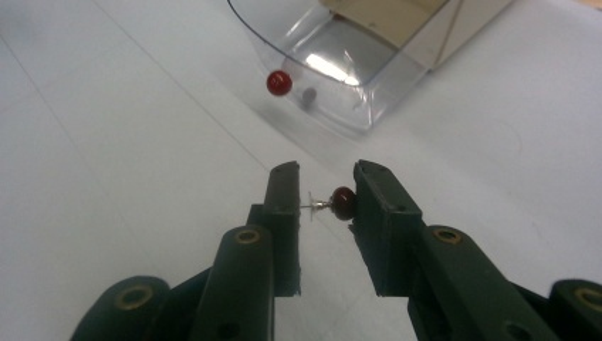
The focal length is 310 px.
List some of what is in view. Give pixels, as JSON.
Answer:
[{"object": "pulled-out clear drawer", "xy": [334, 78]}]

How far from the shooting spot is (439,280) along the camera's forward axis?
61 millimetres

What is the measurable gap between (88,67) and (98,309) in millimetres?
295

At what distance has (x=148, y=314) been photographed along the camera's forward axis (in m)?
0.054

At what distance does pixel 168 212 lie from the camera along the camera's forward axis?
201 millimetres

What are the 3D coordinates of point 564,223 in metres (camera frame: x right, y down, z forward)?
(0.155, 0.031, 0.179)

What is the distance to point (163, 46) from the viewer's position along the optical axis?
281 millimetres

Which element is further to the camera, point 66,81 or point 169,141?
point 66,81

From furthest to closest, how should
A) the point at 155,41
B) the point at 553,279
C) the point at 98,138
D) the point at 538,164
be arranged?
1. the point at 155,41
2. the point at 98,138
3. the point at 538,164
4. the point at 553,279

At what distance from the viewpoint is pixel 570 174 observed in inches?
7.59

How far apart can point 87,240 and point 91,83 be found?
14.7cm

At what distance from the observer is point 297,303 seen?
16.9 cm

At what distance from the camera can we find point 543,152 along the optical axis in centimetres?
20.1

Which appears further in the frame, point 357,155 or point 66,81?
point 66,81

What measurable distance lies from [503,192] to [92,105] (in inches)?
12.26

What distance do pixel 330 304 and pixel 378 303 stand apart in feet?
0.085

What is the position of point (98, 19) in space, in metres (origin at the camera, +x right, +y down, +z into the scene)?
(-0.203, -0.154, 0.309)

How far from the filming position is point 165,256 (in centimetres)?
18.8
